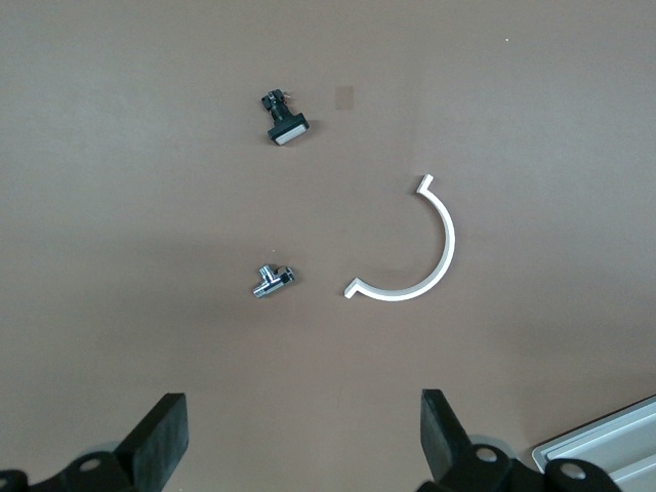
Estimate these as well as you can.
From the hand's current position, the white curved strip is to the right.
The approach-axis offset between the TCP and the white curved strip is 371 mm.
